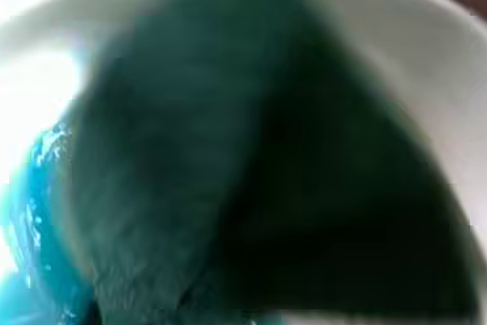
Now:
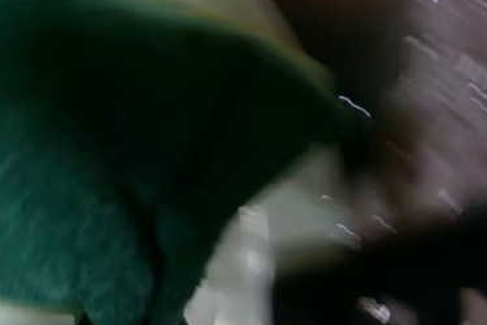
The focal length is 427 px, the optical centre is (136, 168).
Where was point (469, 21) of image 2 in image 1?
out of view
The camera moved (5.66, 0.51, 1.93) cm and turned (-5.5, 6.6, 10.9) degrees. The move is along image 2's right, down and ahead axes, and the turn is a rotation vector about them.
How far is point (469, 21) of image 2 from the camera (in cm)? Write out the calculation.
Same point in image 1: out of view, so can't triangulate
Estimated depth ~ 12.1 cm
